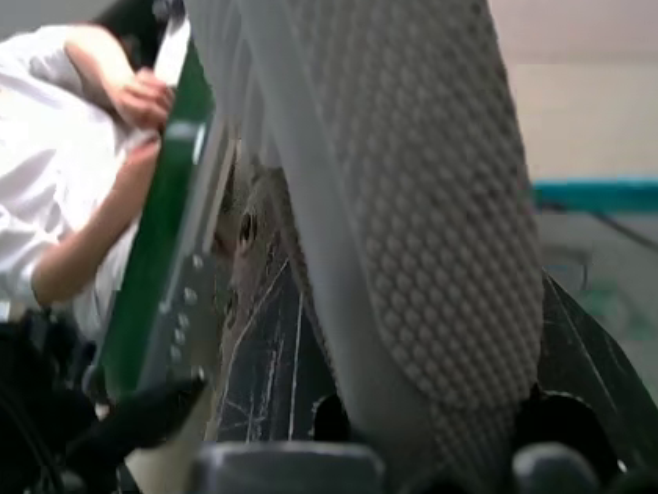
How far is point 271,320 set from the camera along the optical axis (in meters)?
0.073

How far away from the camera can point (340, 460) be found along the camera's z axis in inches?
2.50

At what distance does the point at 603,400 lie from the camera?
0.064 m

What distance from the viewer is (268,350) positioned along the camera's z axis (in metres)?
0.070

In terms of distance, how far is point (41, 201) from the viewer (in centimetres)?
99.9

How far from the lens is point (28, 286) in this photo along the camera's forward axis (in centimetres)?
96.9

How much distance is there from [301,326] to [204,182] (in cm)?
38.7

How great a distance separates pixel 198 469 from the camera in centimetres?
6.4

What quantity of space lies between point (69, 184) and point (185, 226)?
25.95 inches

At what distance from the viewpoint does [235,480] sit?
2.44 inches

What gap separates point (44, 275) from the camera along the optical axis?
3.107ft

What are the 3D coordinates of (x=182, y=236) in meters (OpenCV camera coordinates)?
(-0.102, -0.008, 0.441)

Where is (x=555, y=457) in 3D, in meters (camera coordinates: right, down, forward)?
(0.023, 0.021, 0.062)

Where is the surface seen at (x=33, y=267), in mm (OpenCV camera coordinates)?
(-451, 30, 968)
